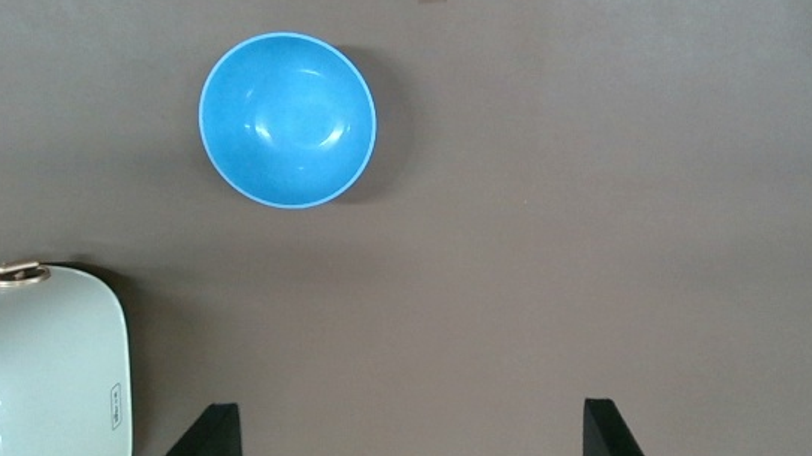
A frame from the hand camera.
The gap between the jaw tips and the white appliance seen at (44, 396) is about 15.3 inches.
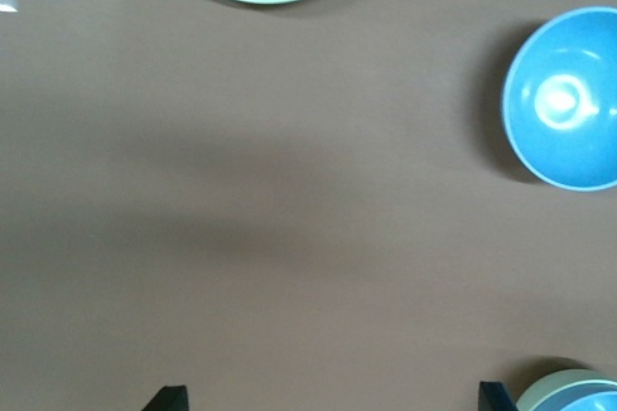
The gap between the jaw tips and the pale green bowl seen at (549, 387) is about 12.9 inches.
